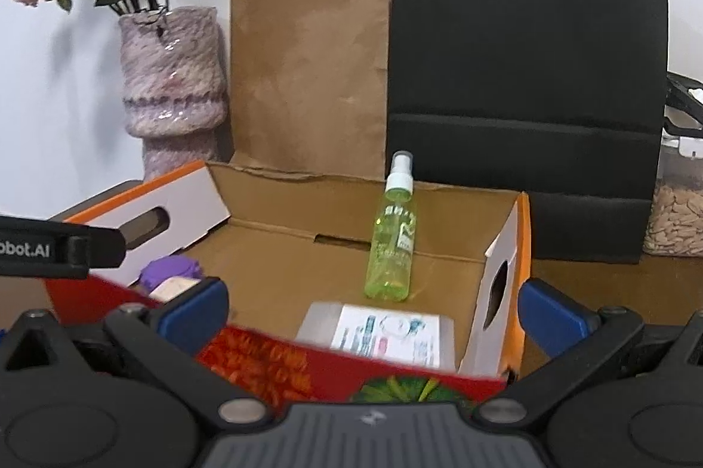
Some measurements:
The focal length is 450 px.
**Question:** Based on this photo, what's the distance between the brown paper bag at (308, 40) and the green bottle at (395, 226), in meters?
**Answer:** approx. 0.233 meters

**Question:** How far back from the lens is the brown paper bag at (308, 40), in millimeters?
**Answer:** approx. 453 millimeters

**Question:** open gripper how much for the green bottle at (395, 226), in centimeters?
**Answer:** approx. 3.3 centimeters

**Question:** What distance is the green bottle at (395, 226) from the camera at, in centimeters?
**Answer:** approx. 33.7 centimeters

